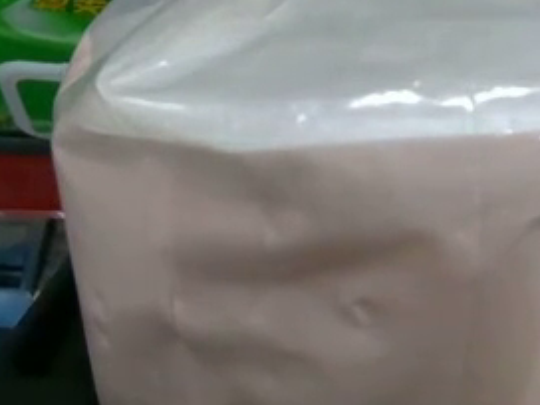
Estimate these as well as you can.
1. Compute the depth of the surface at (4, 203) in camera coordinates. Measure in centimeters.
38.1
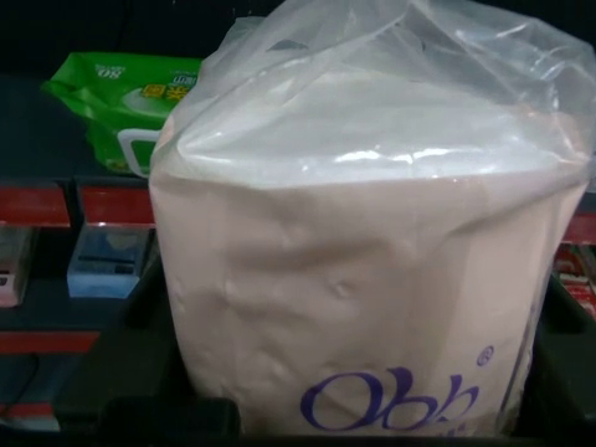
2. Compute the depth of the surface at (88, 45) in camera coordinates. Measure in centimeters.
46.5
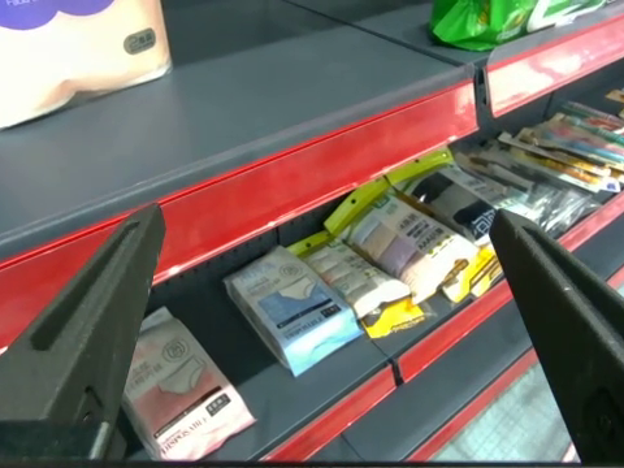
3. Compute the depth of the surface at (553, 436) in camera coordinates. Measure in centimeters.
105.7
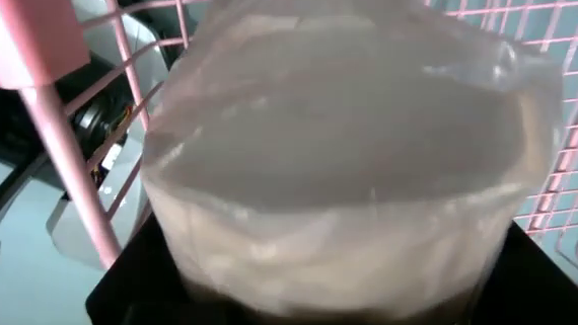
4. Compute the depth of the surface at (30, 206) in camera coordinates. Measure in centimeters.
77.9
